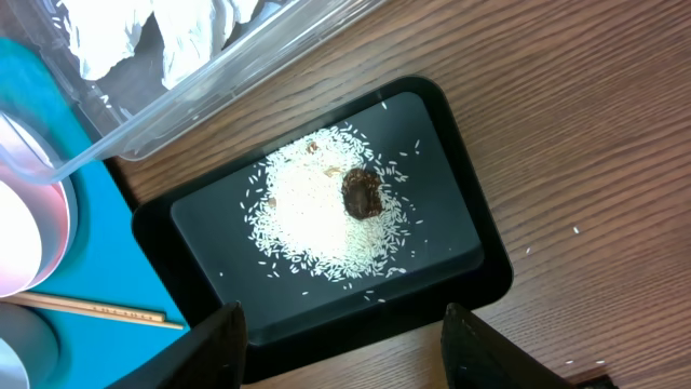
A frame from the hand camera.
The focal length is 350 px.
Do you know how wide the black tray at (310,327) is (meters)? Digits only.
0.196

